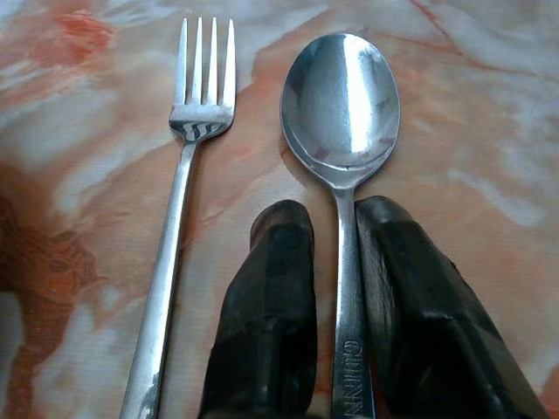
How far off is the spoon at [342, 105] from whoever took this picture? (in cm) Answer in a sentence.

Seen from the camera, the spoon at [342, 105] lies at a depth of 13 cm.

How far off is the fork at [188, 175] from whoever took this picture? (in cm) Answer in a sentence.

Seen from the camera, the fork at [188, 175] lies at a depth of 11 cm.

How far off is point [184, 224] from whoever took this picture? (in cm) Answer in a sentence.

Seen from the camera, point [184, 224] lies at a depth of 11 cm.

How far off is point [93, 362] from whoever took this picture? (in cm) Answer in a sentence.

Seen from the camera, point [93, 362] lies at a depth of 9 cm.

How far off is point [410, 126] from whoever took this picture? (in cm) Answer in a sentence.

Seen from the camera, point [410, 126] lies at a depth of 13 cm.

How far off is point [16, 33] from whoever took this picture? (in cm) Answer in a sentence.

Seen from the camera, point [16, 33] lies at a depth of 16 cm.

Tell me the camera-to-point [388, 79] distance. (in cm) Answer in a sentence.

Point [388, 79] sits 13 cm from the camera.

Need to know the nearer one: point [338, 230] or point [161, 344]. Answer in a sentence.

Comparing point [338, 230] and point [161, 344], the smaller distance from the camera belongs to point [161, 344].

